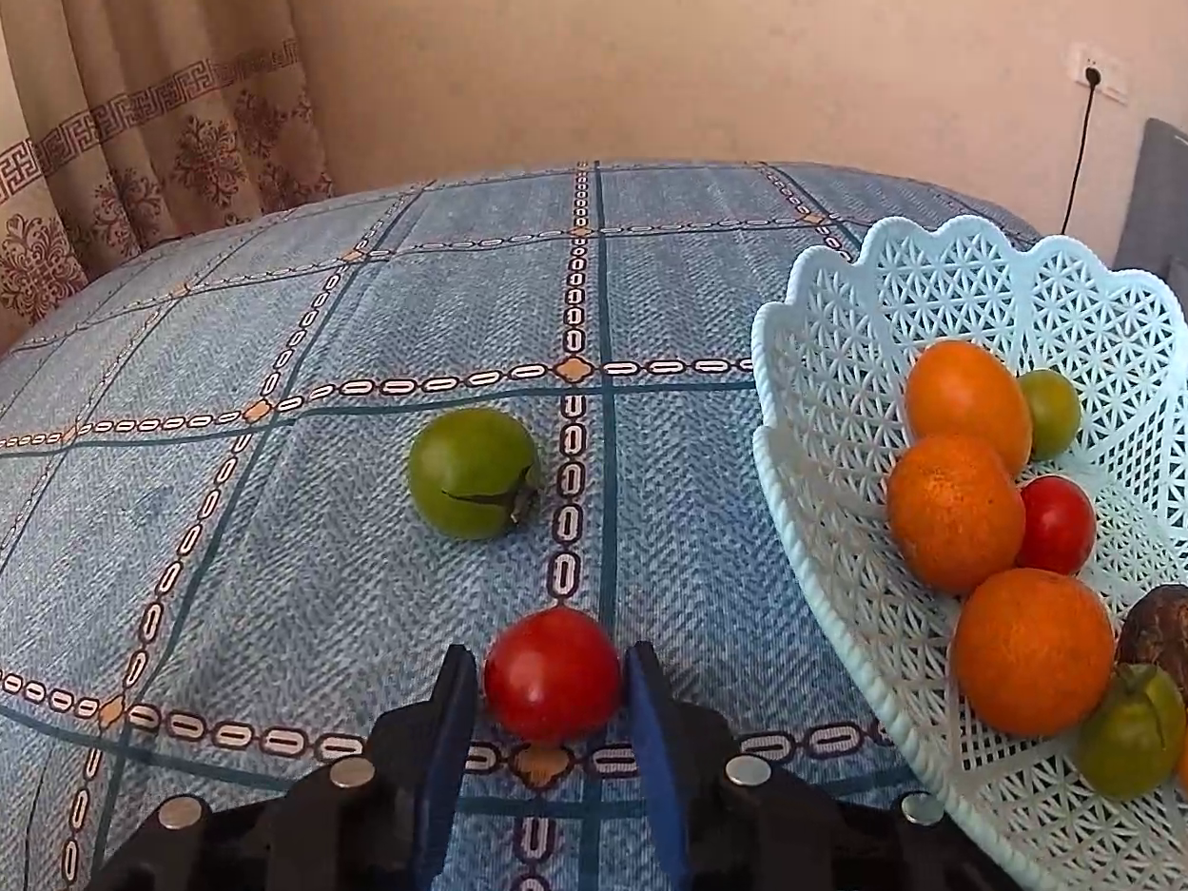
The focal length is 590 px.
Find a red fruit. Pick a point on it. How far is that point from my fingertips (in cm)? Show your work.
Where the fingertips would meet: at (554, 672), depth ≈ 12.9 cm
Red fruit: at (553, 671), depth ≈ 10.8 cm
Forward = object depth - fingertip depth = 10.8 - 12.9 = -2.1 cm
Right of the fingertips ≈ 0.0 cm
Down from the fingertips ≈ -0.6 cm
Distance = √(forward² + right² + down²) = √((-2.1)² + 0.0² + (-0.6)²) = 2.2 cm
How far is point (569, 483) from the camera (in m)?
0.167
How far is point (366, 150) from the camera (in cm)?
91.2
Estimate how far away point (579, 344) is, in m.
0.206
